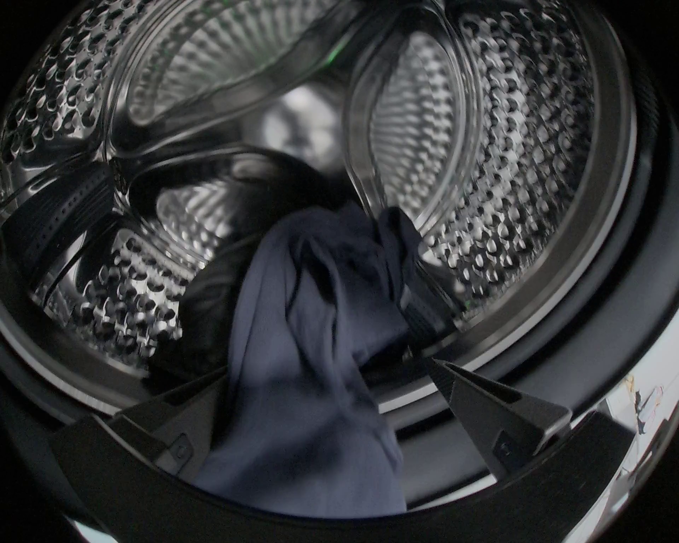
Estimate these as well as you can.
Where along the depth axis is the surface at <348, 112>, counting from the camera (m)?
0.147
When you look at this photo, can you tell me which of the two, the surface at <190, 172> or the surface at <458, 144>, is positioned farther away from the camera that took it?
surface at <458, 144>
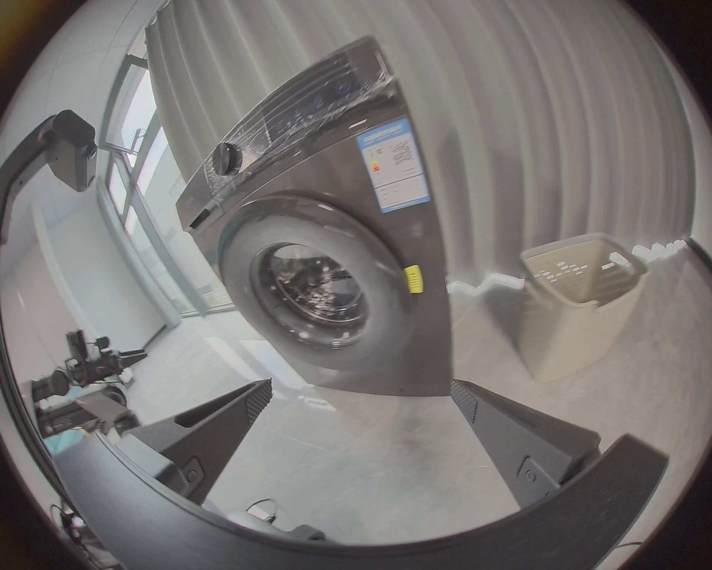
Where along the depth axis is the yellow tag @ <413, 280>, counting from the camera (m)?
0.318
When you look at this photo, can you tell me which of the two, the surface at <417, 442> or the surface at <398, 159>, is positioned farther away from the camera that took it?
surface at <417, 442>
